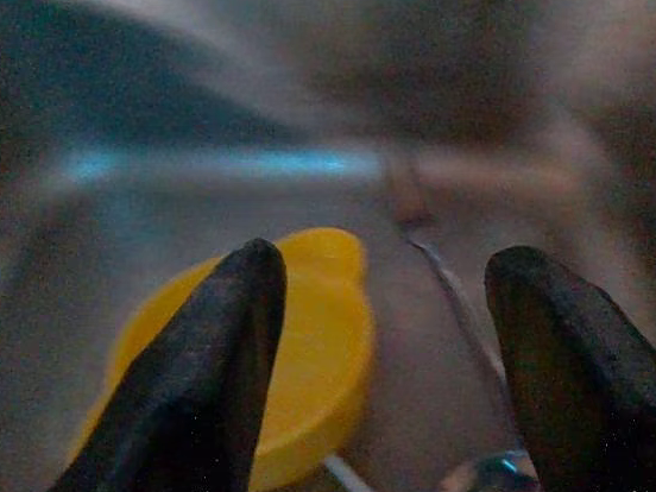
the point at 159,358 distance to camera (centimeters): 6
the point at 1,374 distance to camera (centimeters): 26
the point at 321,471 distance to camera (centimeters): 22
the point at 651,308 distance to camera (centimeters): 22
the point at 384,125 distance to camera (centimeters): 28
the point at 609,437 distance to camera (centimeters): 6
